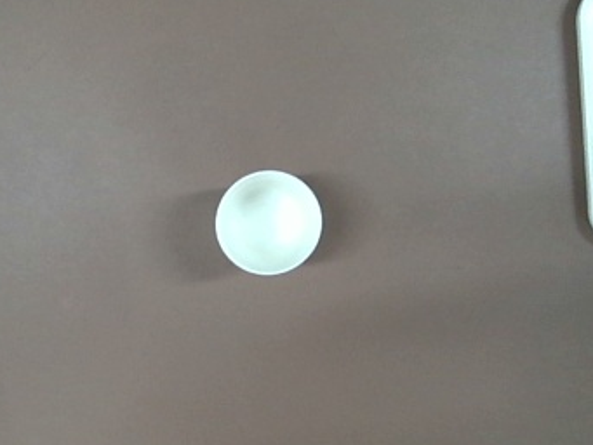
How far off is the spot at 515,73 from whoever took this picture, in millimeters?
approx. 594 millimeters

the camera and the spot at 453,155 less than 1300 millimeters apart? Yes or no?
yes

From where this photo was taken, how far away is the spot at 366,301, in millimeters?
approx. 593 millimeters

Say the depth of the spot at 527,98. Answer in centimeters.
approx. 59.6 centimeters

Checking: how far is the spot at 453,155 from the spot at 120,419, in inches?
approx. 14.5 inches

